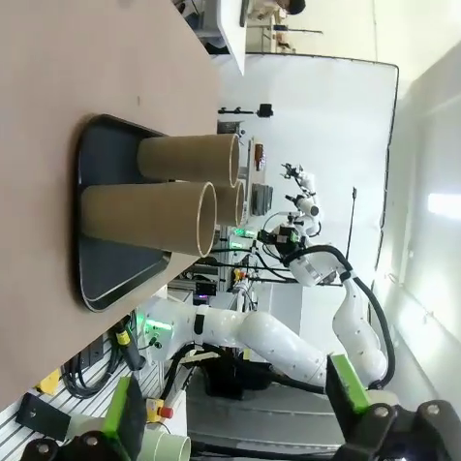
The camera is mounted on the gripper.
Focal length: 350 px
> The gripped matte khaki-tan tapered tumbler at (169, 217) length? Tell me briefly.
It comes to about 0.167m.
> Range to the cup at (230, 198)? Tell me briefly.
That's 0.605m.
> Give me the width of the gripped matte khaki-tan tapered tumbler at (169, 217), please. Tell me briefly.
The gripped matte khaki-tan tapered tumbler at (169, 217): about 0.070m.
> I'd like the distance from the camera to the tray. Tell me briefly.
The depth is 0.497m.
